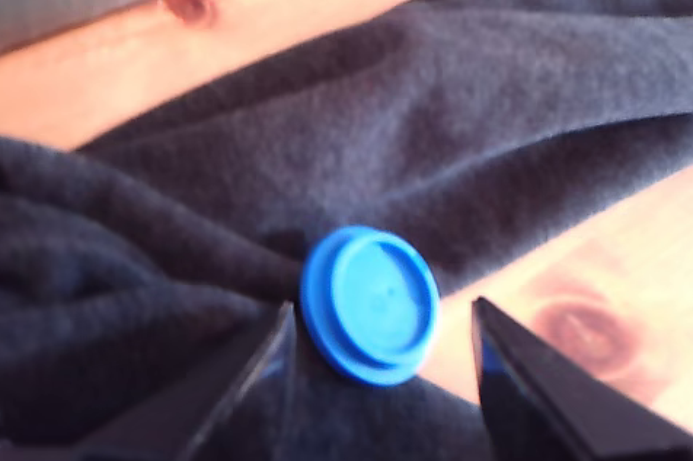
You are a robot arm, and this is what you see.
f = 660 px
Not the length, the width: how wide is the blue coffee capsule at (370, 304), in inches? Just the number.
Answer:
1.2
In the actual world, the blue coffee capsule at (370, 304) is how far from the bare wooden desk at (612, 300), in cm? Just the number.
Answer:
8.2
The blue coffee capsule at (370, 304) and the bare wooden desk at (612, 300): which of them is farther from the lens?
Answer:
bare wooden desk
